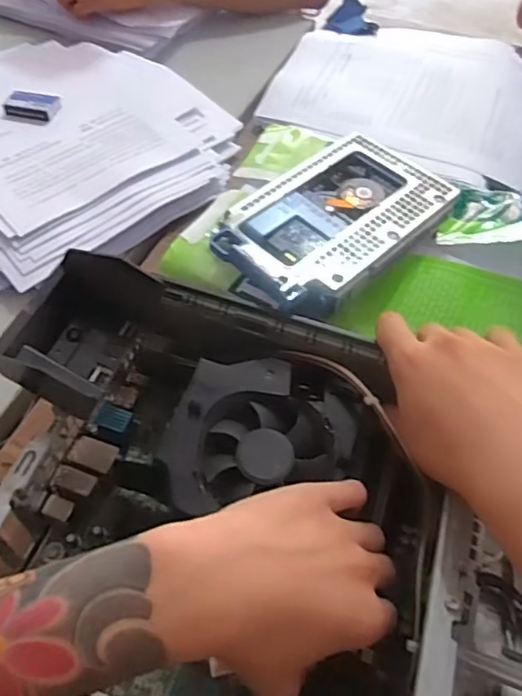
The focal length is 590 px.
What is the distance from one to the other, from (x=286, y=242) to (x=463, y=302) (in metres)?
0.14

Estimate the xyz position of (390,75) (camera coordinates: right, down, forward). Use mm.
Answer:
(157, -334, 692)

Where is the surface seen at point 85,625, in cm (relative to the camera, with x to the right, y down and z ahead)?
(-7.1, 11.0, 25.0)

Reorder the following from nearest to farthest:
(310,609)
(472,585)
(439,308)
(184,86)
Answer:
(310,609)
(472,585)
(439,308)
(184,86)

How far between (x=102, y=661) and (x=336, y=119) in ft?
1.88

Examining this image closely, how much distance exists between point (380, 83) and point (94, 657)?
2.140 feet

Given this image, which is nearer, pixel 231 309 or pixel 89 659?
pixel 89 659

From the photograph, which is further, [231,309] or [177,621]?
[231,309]

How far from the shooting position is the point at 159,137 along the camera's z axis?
0.59 meters

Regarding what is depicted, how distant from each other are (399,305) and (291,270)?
9.2 centimetres

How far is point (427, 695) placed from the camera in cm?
28.7

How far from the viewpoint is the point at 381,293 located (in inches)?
17.81

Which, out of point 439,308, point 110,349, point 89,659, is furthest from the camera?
point 439,308

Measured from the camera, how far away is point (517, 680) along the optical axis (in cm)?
31.9

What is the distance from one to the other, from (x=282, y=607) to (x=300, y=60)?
0.64 metres

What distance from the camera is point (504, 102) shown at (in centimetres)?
67.3

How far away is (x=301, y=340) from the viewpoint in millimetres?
397

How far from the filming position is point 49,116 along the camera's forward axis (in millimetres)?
597

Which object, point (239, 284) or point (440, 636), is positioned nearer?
point (440, 636)

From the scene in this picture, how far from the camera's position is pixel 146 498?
1.357ft

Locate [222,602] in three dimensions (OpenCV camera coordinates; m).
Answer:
(-0.017, 0.107, 0.266)

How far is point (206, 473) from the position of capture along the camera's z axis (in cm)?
36.2

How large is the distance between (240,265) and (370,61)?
17.89 inches
